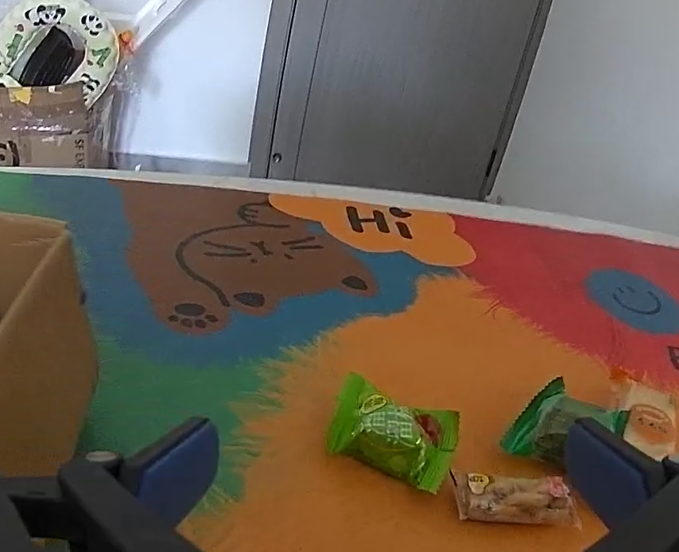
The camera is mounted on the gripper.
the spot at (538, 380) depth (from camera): 34 cm
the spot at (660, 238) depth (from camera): 56 cm
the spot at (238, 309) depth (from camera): 35 cm
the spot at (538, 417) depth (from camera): 28 cm
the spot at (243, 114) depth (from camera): 184 cm
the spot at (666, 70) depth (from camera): 115 cm
